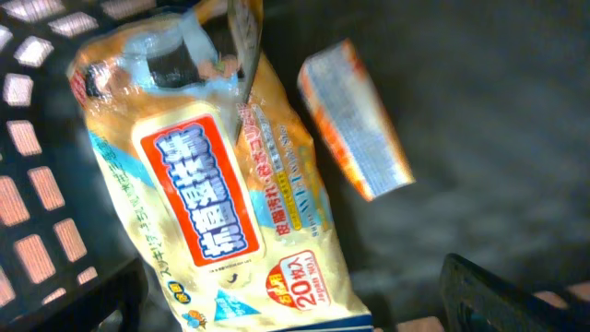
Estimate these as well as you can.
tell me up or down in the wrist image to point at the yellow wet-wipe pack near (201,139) up
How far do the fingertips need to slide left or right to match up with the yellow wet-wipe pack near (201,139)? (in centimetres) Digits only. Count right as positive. -5.0
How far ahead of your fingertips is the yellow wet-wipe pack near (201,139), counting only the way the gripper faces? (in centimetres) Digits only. 8.0
